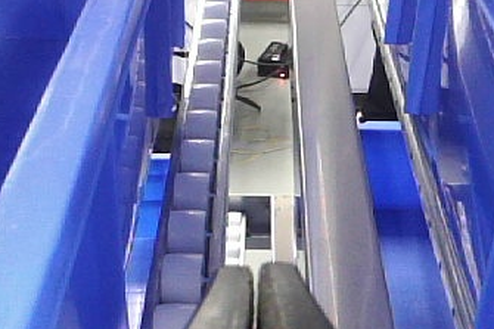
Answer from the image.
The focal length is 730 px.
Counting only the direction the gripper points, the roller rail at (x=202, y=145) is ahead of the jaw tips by 36 cm.
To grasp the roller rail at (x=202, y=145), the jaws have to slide left.
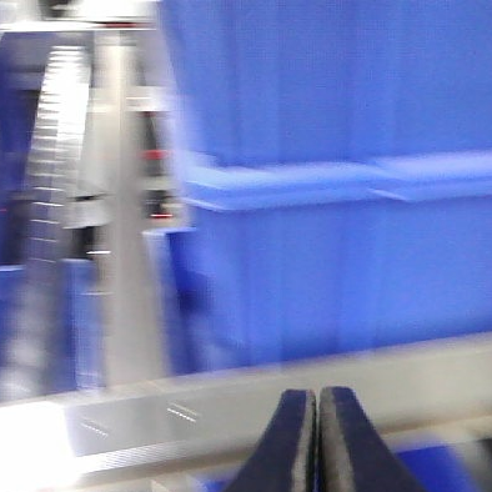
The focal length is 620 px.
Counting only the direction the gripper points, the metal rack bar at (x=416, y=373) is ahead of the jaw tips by 34 cm.
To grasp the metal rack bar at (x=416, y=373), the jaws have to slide right.
